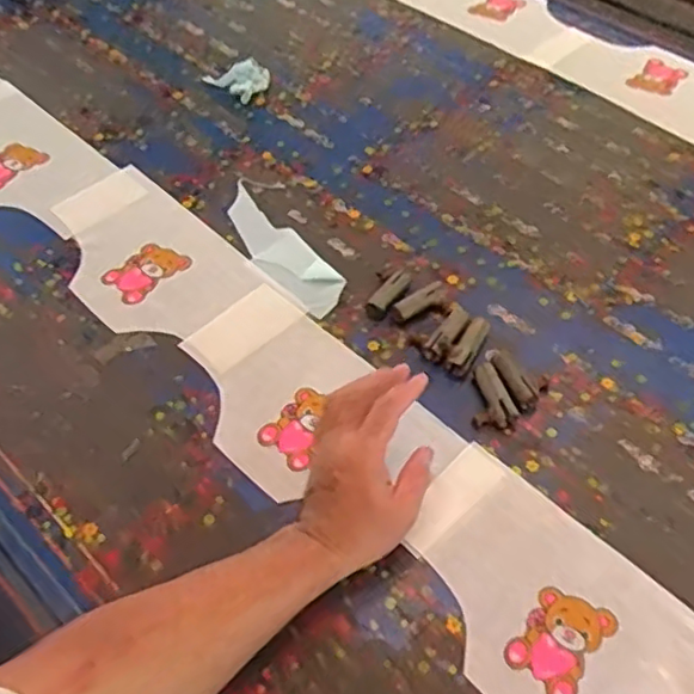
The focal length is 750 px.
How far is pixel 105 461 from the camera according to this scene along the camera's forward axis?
69.6 cm

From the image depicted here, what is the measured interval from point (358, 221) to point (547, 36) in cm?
47.5

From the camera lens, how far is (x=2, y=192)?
3.069 feet

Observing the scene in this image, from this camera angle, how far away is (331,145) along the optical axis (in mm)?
975

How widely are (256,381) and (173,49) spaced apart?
1.876 ft

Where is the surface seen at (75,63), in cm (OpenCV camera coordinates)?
(-37.5, -39.1, 104.9)

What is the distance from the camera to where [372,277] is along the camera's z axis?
835mm

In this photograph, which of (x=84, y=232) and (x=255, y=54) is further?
(x=255, y=54)

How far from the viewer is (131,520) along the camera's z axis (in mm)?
659

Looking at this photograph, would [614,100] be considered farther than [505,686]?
Yes

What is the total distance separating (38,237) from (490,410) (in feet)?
1.83

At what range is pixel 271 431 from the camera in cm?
71.7

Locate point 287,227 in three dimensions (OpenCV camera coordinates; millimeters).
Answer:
(-70, -139, 883)

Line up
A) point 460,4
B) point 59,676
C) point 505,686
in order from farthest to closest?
point 460,4
point 505,686
point 59,676

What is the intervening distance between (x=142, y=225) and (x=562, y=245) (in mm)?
484

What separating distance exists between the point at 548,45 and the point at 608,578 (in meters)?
0.79

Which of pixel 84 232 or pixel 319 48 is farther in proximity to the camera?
pixel 319 48

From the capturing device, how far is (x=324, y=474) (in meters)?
0.60

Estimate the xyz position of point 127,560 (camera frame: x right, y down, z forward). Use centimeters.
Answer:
(-18.9, 18.4, 64.4)

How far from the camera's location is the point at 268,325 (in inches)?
31.21

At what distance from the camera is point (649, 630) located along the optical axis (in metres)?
0.60

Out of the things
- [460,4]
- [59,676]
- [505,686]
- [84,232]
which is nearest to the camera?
[59,676]

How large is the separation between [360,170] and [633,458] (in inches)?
18.89
